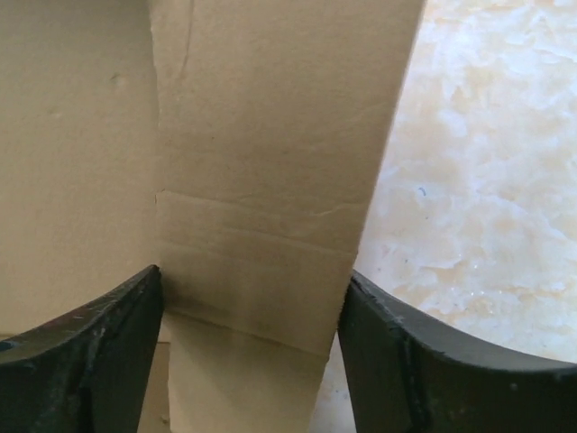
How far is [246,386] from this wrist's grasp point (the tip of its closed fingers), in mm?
47

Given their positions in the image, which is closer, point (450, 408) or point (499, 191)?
point (450, 408)

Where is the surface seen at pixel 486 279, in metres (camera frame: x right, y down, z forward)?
(0.120, 0.038, 0.246)

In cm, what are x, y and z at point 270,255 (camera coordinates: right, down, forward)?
(-0.6, 1.2, 12.2)

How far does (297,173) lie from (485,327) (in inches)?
7.40

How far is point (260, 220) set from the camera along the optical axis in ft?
0.383

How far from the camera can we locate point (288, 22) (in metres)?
0.091

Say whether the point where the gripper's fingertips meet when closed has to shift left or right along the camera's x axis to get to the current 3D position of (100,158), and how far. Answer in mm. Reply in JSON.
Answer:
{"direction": "left", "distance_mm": 62}

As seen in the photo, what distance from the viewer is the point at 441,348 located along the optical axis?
0.250ft

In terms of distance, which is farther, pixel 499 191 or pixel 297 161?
pixel 499 191

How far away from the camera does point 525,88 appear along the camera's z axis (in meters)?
0.284

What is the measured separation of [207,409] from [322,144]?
125 millimetres

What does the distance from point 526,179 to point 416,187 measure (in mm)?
67

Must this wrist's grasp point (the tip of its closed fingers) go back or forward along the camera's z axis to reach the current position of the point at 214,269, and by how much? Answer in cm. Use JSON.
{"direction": "back", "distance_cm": 1.9}

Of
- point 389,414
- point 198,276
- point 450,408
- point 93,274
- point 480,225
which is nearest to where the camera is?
point 450,408

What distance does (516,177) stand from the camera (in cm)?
26.4

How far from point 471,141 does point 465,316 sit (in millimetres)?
119

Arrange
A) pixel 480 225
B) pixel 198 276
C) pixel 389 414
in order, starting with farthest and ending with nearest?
pixel 480 225
pixel 198 276
pixel 389 414

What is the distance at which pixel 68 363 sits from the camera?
69mm

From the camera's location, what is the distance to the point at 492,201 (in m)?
0.261

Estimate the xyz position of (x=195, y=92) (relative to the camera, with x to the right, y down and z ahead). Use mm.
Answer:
(-25, -33, 103)

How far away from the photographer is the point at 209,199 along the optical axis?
0.385 ft

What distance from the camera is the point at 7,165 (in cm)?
15.7

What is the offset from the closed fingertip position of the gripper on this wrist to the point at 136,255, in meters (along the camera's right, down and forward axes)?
(-0.055, -0.003, 0.028)

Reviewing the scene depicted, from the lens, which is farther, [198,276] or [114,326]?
[198,276]

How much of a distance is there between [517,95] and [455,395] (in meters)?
0.281

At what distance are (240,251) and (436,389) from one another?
7.1 centimetres
